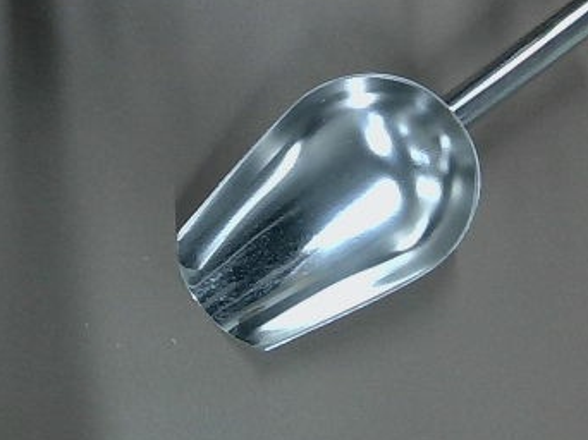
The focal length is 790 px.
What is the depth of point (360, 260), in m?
0.384
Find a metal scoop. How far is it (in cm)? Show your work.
Pixel: (355, 195)
Edges: (377, 74), (460, 240)
Size in pixels = √((460 - 377)² + (240 - 74)²) = 186 px
True size ≈ 8.5 cm
Depth = focal length × true size / size in pixels = 790 × 8.5 / 186 = 36.1 cm
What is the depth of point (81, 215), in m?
0.397
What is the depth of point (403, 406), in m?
0.398
